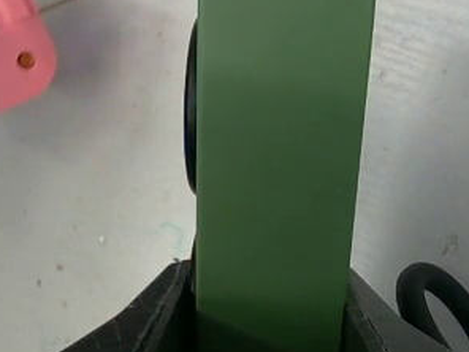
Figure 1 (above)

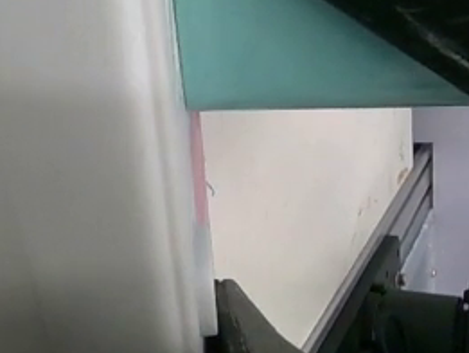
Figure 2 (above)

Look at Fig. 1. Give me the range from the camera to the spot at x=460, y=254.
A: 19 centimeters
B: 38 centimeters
A
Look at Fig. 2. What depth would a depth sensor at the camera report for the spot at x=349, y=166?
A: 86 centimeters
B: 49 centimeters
B
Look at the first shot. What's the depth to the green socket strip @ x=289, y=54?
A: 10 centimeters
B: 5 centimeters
A
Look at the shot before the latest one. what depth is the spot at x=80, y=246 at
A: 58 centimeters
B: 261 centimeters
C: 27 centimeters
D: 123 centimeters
C
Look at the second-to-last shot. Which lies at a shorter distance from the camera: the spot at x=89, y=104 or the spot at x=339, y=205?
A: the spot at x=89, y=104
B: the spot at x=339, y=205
B
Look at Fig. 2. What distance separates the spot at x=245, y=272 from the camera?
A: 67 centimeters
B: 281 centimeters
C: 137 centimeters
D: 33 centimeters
D
